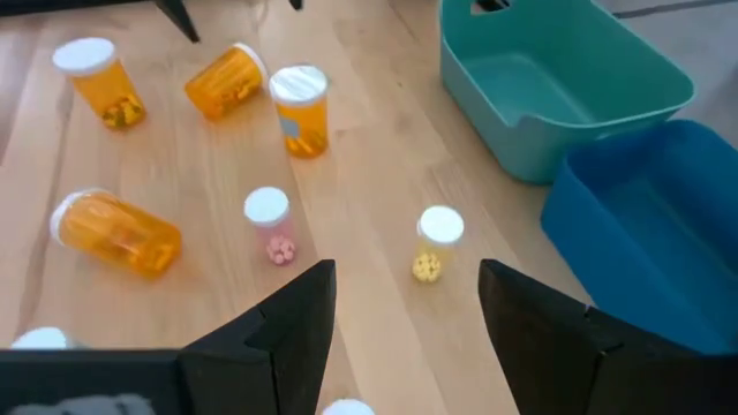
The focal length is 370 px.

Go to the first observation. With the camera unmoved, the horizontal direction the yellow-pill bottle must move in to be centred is right.
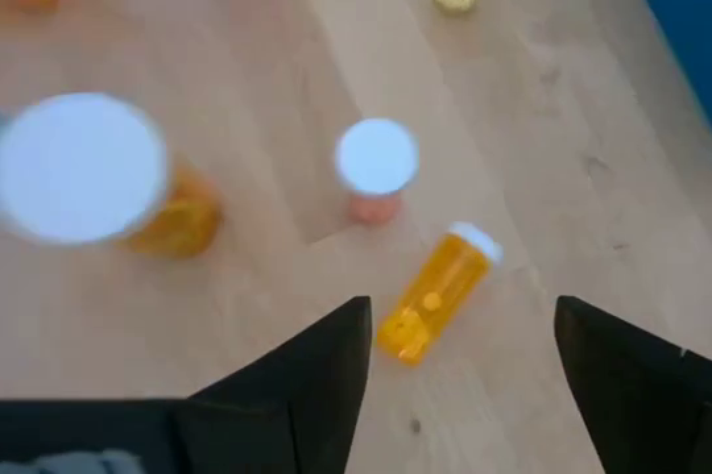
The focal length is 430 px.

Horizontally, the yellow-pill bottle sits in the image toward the right.
